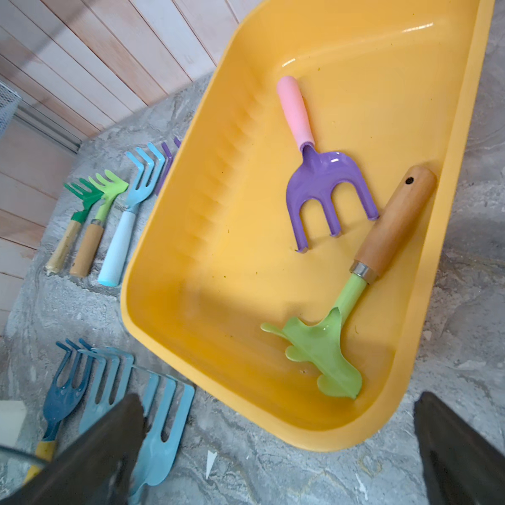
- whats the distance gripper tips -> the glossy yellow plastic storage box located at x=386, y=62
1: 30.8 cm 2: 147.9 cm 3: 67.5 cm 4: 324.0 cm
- 1
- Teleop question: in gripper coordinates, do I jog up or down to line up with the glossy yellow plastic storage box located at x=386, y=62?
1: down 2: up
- 2
